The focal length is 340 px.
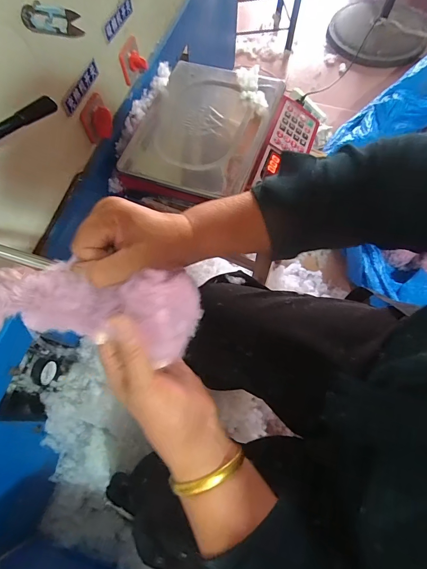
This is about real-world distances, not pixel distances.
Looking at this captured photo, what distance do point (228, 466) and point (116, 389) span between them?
0.348 ft

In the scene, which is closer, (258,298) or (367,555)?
(367,555)

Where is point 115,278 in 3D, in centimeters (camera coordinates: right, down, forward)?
(-7.8, -0.5, 26.6)

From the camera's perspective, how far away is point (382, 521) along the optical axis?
0.715 feet

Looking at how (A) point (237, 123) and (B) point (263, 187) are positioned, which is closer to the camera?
(B) point (263, 187)

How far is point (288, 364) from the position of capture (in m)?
0.44

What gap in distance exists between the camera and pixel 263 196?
31.0 centimetres

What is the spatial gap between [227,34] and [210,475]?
62.89 inches

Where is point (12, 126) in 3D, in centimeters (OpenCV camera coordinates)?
(-21.5, -16.8, 35.1)

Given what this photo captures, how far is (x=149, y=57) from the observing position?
0.66 meters

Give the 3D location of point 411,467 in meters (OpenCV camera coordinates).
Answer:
(0.118, 0.109, 0.209)

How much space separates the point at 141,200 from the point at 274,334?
401mm

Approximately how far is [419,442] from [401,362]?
0.159ft

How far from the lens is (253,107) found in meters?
0.64

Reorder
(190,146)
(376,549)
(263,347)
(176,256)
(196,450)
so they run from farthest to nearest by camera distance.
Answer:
(190,146), (263,347), (176,256), (196,450), (376,549)

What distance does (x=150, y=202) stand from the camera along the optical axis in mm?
682

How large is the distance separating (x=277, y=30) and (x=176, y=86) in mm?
1102

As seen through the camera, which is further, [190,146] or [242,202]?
[190,146]

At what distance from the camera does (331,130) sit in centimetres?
120.1

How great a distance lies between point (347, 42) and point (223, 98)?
1.24m

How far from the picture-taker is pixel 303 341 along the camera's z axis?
434mm

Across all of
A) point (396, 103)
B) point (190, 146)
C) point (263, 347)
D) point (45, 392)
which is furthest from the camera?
point (396, 103)

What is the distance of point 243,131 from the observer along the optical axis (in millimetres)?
626
